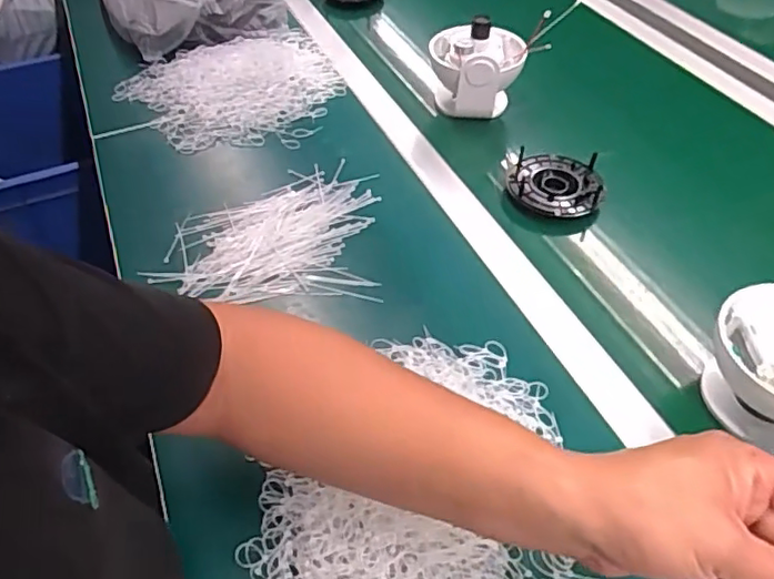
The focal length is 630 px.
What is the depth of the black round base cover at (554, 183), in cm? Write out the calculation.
Opposite edges: (504, 184), (604, 184)
True size ≈ 11.1 cm
Apparent size = 604 − 504 = 100 px
Distance = focal length × true size ÷ apparent size = 630 × 11.1 ÷ 100 = 69.9 cm
